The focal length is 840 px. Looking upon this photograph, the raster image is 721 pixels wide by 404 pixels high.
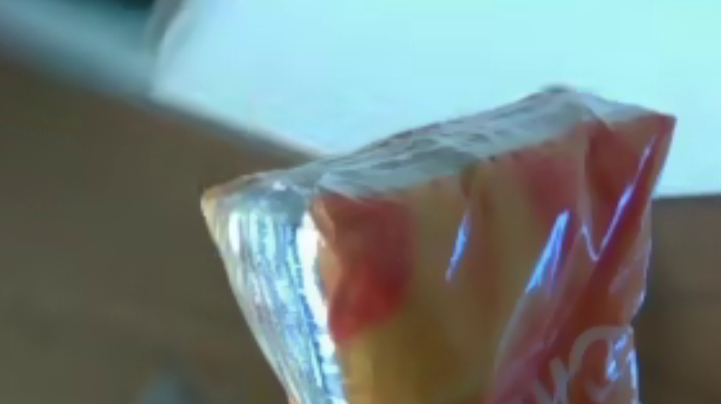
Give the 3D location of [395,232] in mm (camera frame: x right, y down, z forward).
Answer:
(3, 3, 75)

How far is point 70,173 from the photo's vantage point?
0.824 meters

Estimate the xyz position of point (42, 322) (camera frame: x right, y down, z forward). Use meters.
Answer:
(-0.300, 0.115, 0.803)

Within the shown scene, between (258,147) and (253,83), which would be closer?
(253,83)

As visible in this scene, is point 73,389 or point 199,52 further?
point 73,389

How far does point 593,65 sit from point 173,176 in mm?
531

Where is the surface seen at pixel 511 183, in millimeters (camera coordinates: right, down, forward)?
(15, -2, 83)

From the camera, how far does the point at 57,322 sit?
0.807 metres

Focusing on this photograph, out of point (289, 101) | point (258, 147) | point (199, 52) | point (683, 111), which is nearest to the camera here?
point (683, 111)

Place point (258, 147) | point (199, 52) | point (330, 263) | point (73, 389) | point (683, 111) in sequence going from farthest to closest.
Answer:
point (258, 147)
point (73, 389)
point (199, 52)
point (683, 111)
point (330, 263)

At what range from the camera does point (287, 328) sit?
81mm

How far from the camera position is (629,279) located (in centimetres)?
10.3

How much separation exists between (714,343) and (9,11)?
2.191 ft

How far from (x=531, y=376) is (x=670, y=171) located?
1.585 feet

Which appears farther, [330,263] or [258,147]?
[258,147]

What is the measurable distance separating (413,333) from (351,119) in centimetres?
62.9

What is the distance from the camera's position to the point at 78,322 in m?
0.812

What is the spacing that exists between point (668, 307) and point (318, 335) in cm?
52.5

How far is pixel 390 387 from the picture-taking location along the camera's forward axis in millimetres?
76

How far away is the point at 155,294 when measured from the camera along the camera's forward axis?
83.5 centimetres

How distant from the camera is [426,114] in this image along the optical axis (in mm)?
607

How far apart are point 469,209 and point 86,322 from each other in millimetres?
793

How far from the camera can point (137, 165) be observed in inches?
33.16
